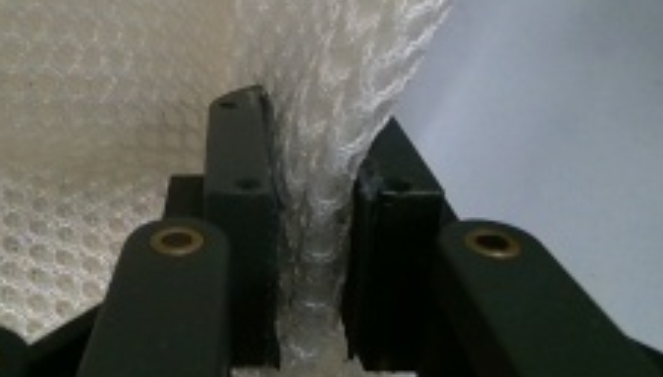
In this image, the depth of the point at (546, 154) is roughly 17.0 centimeters.
Measured from the camera, the closer of the point at (57, 36) and the point at (487, 275) is the point at (487, 275).
The distance between the lens and the point at (51, 48) is 15.2 centimeters.
